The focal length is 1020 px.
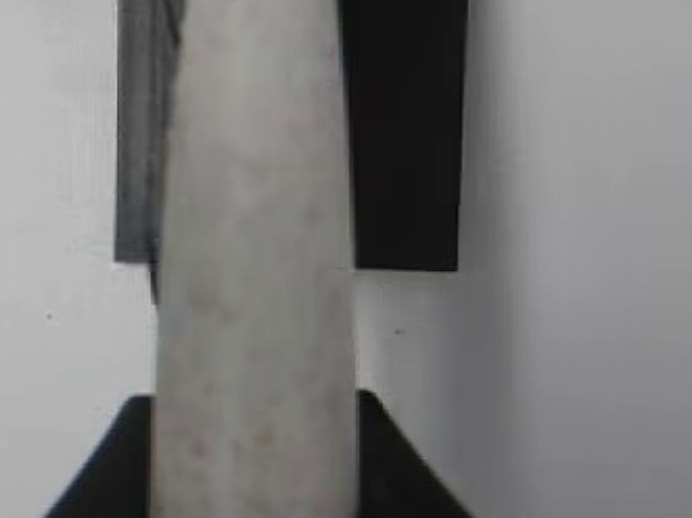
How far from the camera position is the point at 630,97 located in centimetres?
23.3

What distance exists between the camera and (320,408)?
91mm

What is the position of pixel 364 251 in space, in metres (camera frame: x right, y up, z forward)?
(0.004, 0.002, 0.231)

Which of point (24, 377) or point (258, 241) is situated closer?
point (258, 241)

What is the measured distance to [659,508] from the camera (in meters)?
0.237

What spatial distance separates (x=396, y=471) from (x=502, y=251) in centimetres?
14.1

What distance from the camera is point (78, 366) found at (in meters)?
0.235

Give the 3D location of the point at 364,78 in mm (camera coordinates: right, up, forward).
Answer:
(4, 40, 229)

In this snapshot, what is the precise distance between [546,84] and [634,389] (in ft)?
0.232

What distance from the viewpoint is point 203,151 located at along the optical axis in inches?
3.55

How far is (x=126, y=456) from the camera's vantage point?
0.341 ft

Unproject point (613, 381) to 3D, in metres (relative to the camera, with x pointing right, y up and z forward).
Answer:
(0.059, -0.027, 0.236)

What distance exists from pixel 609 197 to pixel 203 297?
162mm

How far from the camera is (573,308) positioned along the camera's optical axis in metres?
0.235

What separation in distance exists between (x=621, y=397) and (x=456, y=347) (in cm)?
3.8

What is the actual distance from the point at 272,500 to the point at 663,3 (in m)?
0.180

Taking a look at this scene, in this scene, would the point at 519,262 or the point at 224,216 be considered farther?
the point at 519,262

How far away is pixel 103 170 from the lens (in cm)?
23.3

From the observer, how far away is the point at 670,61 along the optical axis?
23.3 centimetres

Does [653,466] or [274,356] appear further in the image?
[653,466]
